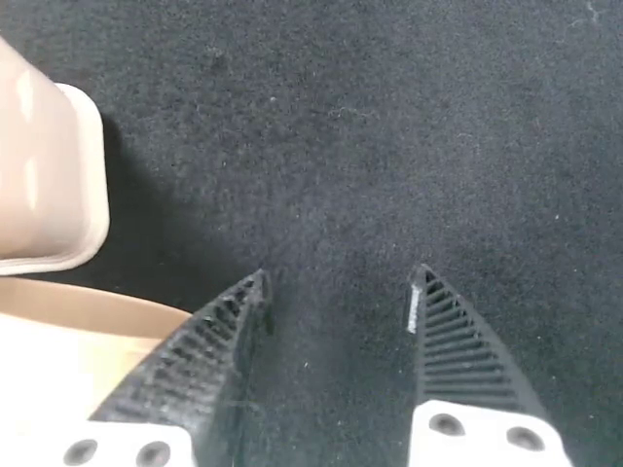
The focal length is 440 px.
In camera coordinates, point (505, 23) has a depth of 21.0 cm.
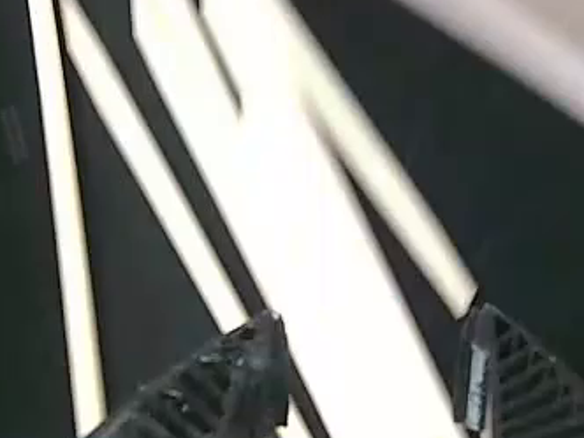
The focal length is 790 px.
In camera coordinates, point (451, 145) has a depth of 20.5 cm.
